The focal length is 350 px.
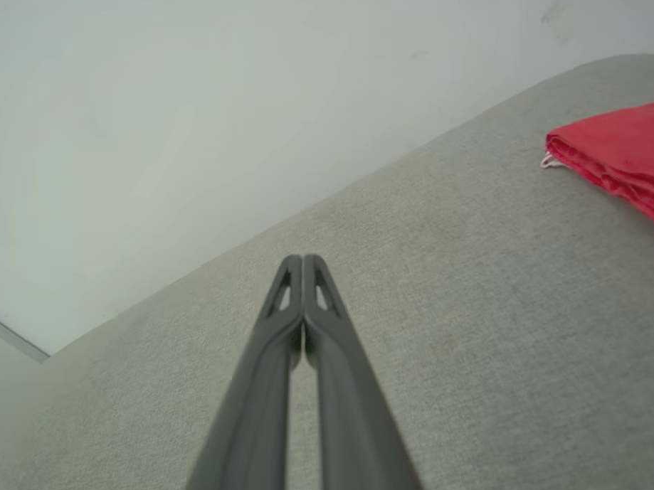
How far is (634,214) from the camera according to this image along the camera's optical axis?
0.718 feet

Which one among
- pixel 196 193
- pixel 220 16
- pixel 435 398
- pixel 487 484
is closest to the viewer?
pixel 487 484

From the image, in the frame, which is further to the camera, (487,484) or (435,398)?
(435,398)

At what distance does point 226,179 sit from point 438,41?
1.416 ft

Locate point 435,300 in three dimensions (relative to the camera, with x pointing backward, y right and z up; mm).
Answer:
(-240, 73, -37)

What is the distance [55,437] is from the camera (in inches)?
13.99

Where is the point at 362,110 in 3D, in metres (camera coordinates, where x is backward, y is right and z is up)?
(-0.606, 0.060, 0.233)

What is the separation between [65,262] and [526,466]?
0.940 metres

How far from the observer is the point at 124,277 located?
79.0 cm

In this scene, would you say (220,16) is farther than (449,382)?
Yes

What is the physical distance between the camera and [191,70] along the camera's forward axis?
56.5 cm

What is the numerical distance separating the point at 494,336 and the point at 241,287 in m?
0.269

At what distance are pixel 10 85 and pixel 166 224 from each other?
0.372 meters

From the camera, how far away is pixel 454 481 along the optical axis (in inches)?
6.45

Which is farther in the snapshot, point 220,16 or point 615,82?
point 220,16

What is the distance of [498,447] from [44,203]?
0.881 m

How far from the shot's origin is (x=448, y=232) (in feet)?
0.934

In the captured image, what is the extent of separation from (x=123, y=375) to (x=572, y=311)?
425mm

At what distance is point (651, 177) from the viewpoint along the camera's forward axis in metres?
0.187

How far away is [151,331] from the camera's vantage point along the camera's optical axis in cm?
42.5

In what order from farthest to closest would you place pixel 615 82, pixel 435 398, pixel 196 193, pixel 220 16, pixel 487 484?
pixel 196 193 → pixel 220 16 → pixel 615 82 → pixel 435 398 → pixel 487 484

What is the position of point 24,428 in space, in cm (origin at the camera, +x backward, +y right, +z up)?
(-41.5, -40.2, -24.6)

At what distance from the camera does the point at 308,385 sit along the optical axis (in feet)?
0.772
